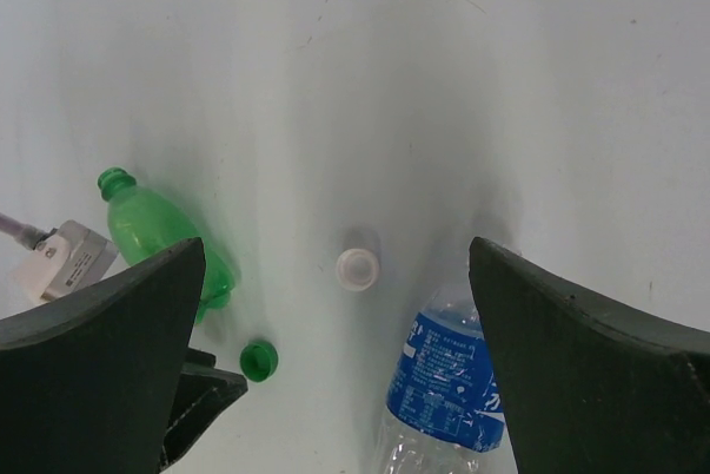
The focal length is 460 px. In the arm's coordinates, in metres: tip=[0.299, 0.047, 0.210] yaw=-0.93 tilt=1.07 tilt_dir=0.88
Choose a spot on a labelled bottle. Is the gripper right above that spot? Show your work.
Labelled bottle: at (442, 426)
Spot straight below the gripper: (451, 249)
Gap right in the image ≈ -0.001 m
Gap up in the image ≈ -0.103 m
Image right, in the arm's axes = (cos(yaw), sin(yaw)) = (cos(-0.93), sin(-0.93)) = (0.598, -0.802)
Image up, in the arm's axes = (-sin(yaw), cos(yaw)) = (0.802, 0.598)
Move = gap right · image right + gap up · image up = -0.001 · (0.598, -0.802) + (-0.103) · (0.802, 0.598) = (-0.083, -0.061) m
Goal = tip + move = (0.299, 0.047) + (-0.083, -0.061) = (0.216, -0.014) m
Distance to move = √((-0.083)² + (-0.061)²) = 0.103 m
Lined up (within 0.02 m)? 0.103 ≥ 0.02, so no
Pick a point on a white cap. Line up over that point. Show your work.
White cap: at (358, 267)
Spot straight below the gripper: (451, 249)
Gap right in the image ≈ -0.067 m
Gap up in the image ≈ -0.011 m
Image right, in the arm's axes = (cos(yaw), sin(yaw)) = (cos(-0.93), sin(-0.93)) = (0.598, -0.802)
Image up, in the arm's axes = (-sin(yaw), cos(yaw)) = (0.802, 0.598)
Move = gap right · image right + gap up · image up = -0.067 · (0.598, -0.802) + (-0.011) · (0.802, 0.598) = (-0.049, 0.047) m
Goal = tip + move = (0.299, 0.047) + (-0.049, 0.047) = (0.250, 0.094) m
Distance to move = √((-0.049)² + 0.047²) = 0.068 m
Already lined up (within 0.02 m)? 0.068 ≥ 0.02, so no
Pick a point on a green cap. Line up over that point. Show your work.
Green cap: at (258, 361)
Spot straight below the gripper: (451, 249)
Gap right in the image ≈ -0.161 m
Gap up in the image ≈ -0.088 m
Image right, in the arm's axes = (cos(yaw), sin(yaw)) = (cos(-0.93), sin(-0.93)) = (0.598, -0.802)
Image up, in the arm's axes = (-sin(yaw), cos(yaw)) = (0.802, 0.598)
Move = gap right · image right + gap up · image up = -0.161 · (0.598, -0.802) + (-0.088) · (0.802, 0.598) = (-0.167, 0.076) m
Goal = tip + move = (0.299, 0.047) + (-0.167, 0.076) = (0.132, 0.123) m
Distance to move = √((-0.167)² + 0.076²) = 0.183 m
Already lined up (within 0.02 m)? 0.183 ≥ 0.02, so no
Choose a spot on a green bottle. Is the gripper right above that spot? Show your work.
Green bottle: at (146, 223)
Spot straight below the gripper: (451, 249)
Gap right in the image ≈ -0.233 m
Gap up in the image ≈ 0.024 m
Image right, in the arm's axes = (cos(yaw), sin(yaw)) = (cos(-0.93), sin(-0.93)) = (0.598, -0.802)
Image up, in the arm's axes = (-sin(yaw), cos(yaw)) = (0.802, 0.598)
Move = gap right · image right + gap up · image up = -0.233 · (0.598, -0.802) + 0.024 · (0.802, 0.598) = (-0.120, 0.201) m
Goal = tip + move = (0.299, 0.047) + (-0.120, 0.201) = (0.179, 0.248) m
Distance to move = √((-0.120)² + 0.201²) = 0.234 m
Lined up (within 0.02 m)? 0.234 ≥ 0.02, so no
